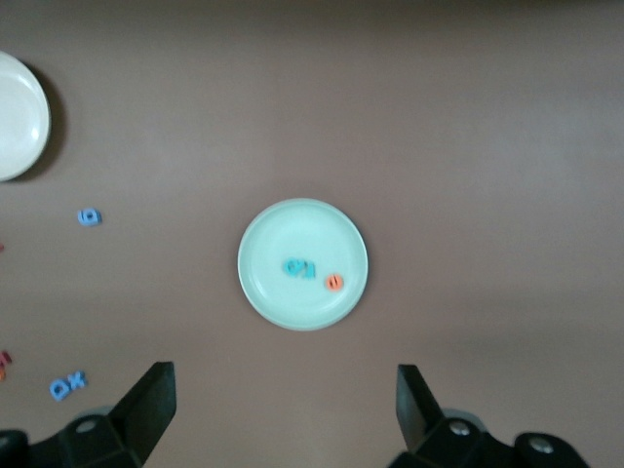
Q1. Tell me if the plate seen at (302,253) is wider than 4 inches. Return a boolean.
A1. true

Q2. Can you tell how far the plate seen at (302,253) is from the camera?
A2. about 23.3 inches

